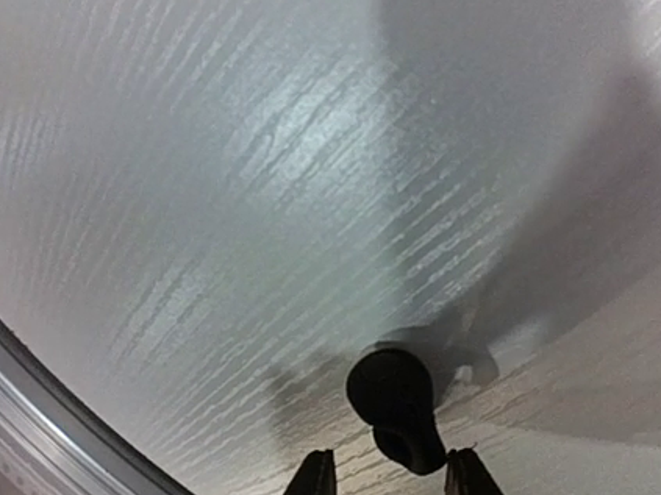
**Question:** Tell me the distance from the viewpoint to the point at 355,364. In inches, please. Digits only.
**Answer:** 4.1

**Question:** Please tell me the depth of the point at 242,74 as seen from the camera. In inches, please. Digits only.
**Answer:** 3.4

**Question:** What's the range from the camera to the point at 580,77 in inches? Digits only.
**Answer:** 2.7

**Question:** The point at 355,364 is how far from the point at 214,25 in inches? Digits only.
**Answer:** 2.7

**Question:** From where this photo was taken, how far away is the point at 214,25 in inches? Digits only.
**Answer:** 3.3

